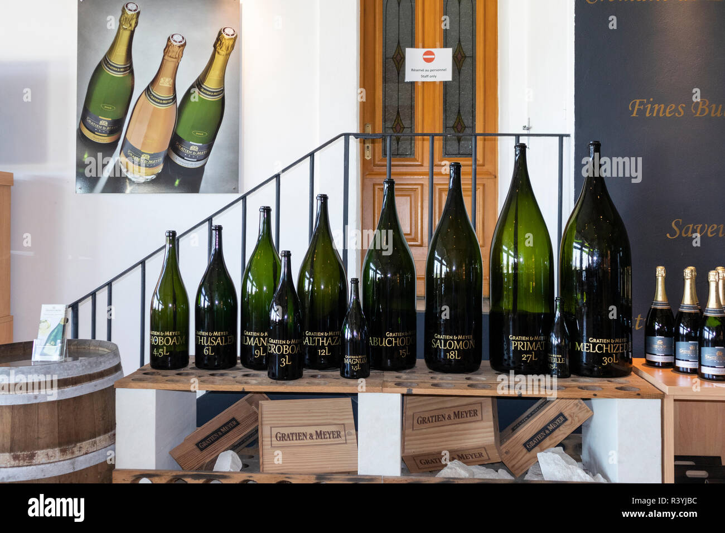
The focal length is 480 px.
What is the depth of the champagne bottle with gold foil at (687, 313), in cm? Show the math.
Edge pixels: (690, 266), (684, 373)
True size: about 23.5 cm
Size in pixels = sqrt((690 - 684)^2 + (373 - 266)^2) = 107 px
Distance from the camera = focal length * true size / size in pixels = 480 * 23.5 / 107 = 105.4 cm
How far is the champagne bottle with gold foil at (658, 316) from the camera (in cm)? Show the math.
Edge pixels: (659, 265), (658, 367)
True size: about 24.0 cm
Size in pixels = sqrt((659 - 658)^2 + (367 - 265)^2) = 102 px
Distance from the camera = focal length * true size / size in pixels = 480 * 24.0 / 102 = 112.9 cm
